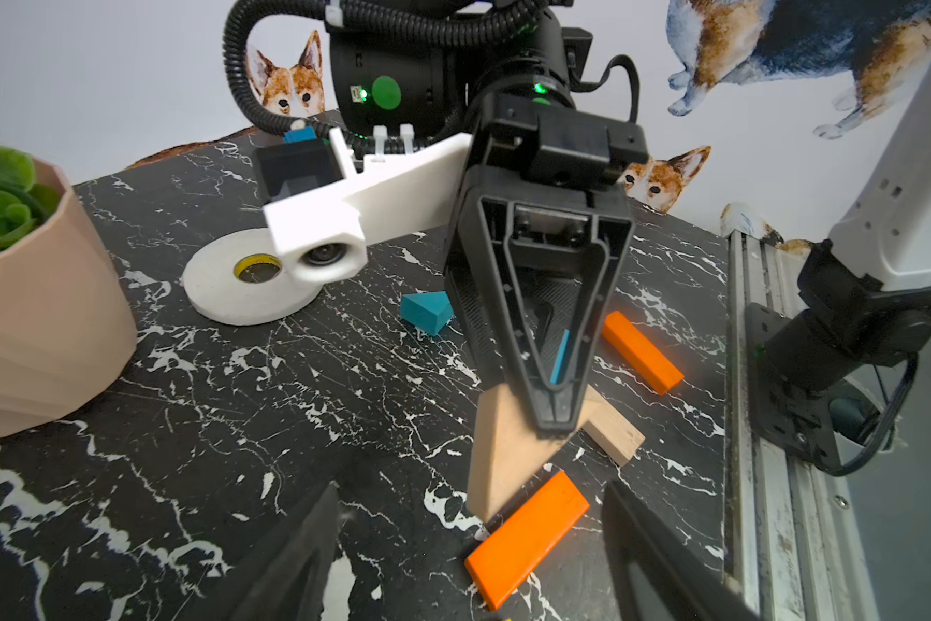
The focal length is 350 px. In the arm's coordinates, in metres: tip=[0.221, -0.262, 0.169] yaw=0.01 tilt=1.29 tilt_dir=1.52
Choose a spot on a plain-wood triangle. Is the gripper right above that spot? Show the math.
Plain-wood triangle: pixel (506, 446)
Spot straight below the gripper: (424, 603)
Error right in the image ≈ 0.012 m
Error up in the image ≈ 0.018 m
Image right, in the arm's axes = (cos(yaw), sin(yaw)) = (cos(0.01), sin(0.01)) = (1.000, 0.010)
Image up, in the arm's axes = (-sin(yaw), cos(yaw)) = (-0.010, 1.000)
Move = error right × image right + error up × image up = 0.012 × (1.000, 0.010) + 0.018 × (-0.010, 1.000) = (0.012, 0.018) m
New position = tip + move = (0.221, -0.262) + (0.012, 0.018) = (0.233, -0.244) m
Length of the move = √(0.012² + 0.018²) = 0.022 m
Lined up (within 0.02 m)? 0.022 ≥ 0.02, so no
